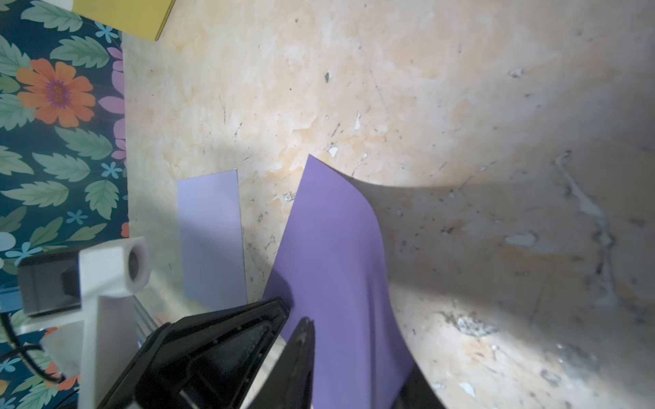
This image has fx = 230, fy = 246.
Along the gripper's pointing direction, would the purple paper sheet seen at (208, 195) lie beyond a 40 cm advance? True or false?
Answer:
false
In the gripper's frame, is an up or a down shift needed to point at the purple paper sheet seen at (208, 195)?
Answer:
Go down.
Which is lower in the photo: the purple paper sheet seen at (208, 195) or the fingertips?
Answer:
In the photo, the fingertips appear lower than the purple paper sheet seen at (208, 195).
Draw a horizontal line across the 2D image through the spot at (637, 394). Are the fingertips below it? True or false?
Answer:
False.
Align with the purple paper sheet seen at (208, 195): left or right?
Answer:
Left, that's it.
